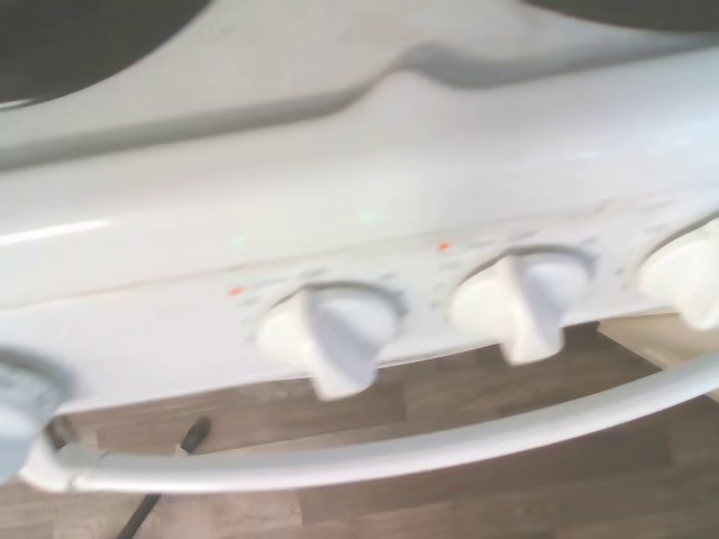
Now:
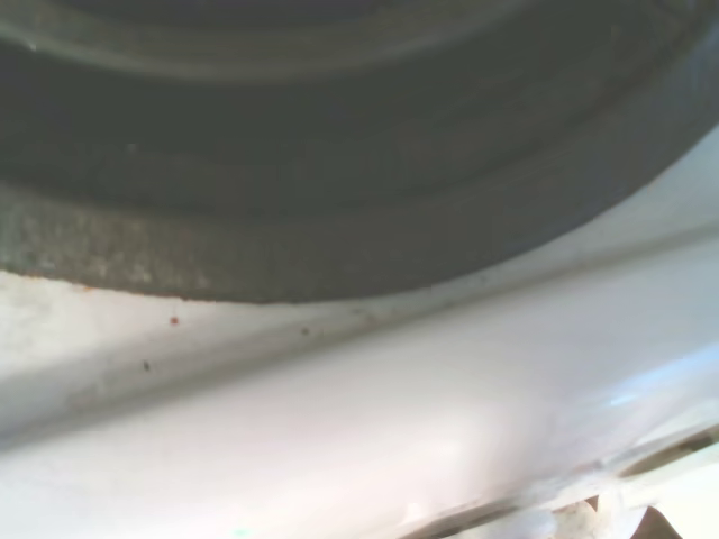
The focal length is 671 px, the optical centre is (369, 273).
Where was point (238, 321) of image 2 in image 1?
[637, 42]
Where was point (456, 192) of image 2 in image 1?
out of view
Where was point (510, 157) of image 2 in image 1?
out of view
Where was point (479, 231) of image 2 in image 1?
out of view
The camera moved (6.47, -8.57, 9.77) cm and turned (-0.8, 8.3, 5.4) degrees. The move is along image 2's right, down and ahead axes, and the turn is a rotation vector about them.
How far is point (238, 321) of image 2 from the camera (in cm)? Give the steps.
Same point in image 1: (637, 42)
Lens distortion: small
Without the rotation = (637, 42) rotated by (0.8, -8.3, -5.4) degrees = (509, 23)
Parallax in y = 23 - 321 = -298 px
Pixels from centre = 23 - 273 = -250 px
Depth = (focal length · move down - pixels from centre · move ahead) / parallax = (671 · (-8.57) - (-250) · 9.77) / (-298) = (-5750.47 - (-2442.5)) / (-298) = -3307.97 / (-298) = 11.1 cm
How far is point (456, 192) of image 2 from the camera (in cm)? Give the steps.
Same point in image 1: out of view, so can't triangulate
Depth by eye ≈ 11.5 cm
